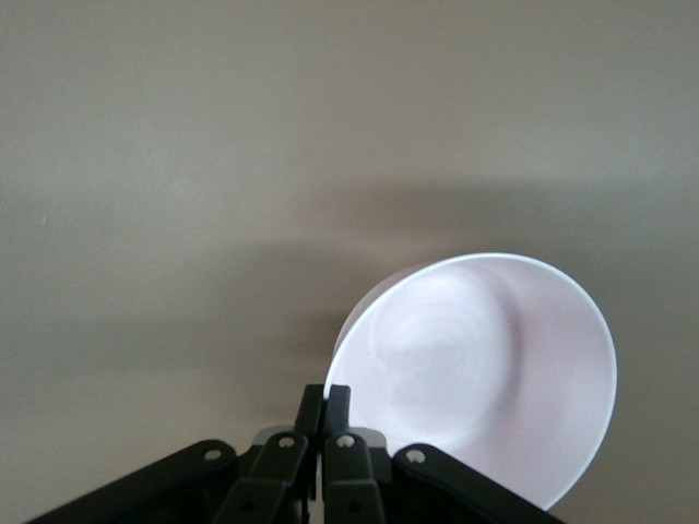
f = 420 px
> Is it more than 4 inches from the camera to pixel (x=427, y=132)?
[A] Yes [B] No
A
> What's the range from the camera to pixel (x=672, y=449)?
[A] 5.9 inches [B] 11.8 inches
B
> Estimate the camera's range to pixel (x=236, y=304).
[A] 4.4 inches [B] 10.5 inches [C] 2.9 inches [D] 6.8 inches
B
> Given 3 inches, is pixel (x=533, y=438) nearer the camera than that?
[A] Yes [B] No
B
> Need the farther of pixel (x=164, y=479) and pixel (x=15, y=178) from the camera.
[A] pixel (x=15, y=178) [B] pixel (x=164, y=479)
A
